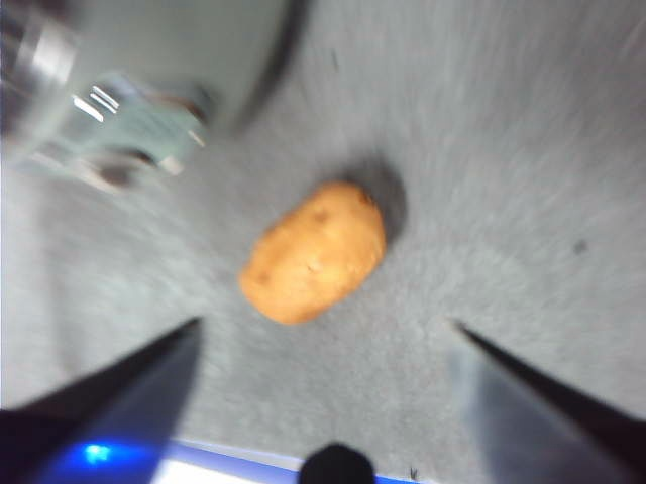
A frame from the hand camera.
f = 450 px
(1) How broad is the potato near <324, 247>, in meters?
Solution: 0.055
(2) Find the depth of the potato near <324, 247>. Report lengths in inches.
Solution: 9.2
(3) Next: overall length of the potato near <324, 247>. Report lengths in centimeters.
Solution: 8.9
